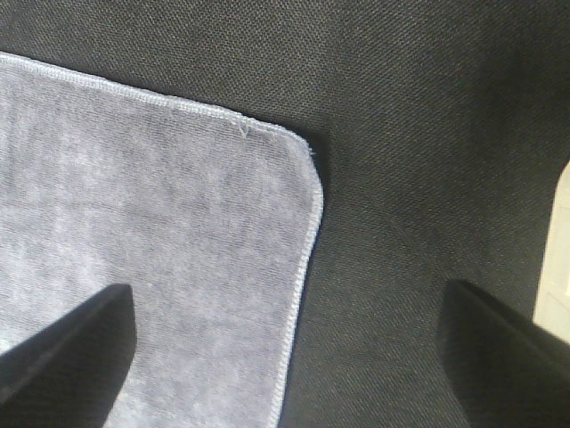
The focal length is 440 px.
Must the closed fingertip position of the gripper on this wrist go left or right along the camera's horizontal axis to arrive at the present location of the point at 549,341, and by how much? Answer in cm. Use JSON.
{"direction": "right", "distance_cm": 5.1}

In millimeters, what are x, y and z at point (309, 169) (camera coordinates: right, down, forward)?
(13, -16, 240)

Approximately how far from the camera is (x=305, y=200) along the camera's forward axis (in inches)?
9.58

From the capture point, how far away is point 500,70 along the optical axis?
222mm

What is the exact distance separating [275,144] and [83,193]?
116mm

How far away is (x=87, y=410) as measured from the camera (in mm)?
95

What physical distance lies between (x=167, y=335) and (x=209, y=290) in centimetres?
3.9

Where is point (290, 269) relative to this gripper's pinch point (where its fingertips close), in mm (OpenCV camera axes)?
(3, 9, 130)

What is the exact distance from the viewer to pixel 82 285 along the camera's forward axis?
268 mm

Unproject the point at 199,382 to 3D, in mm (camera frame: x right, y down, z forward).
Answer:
(-51, 110, 269)

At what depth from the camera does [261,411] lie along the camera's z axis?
26.7 centimetres

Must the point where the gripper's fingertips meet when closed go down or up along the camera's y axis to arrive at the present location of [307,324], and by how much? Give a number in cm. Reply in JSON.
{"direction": "down", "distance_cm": 4.0}

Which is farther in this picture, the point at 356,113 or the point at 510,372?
the point at 356,113

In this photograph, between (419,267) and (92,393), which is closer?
(92,393)

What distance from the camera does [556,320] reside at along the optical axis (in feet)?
0.685

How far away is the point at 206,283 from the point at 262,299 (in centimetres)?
3.4

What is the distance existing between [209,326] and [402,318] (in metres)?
0.110

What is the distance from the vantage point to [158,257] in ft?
0.851

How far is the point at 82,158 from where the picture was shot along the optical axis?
25.5cm

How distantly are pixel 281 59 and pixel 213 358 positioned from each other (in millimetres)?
176

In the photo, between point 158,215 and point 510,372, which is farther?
point 158,215

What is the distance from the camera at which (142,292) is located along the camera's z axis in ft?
0.867

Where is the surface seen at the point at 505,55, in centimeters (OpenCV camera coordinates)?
(10.8, -7.0, 22.0)

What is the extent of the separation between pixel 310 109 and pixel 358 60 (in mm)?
35

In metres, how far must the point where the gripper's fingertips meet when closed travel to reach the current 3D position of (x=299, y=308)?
0.138
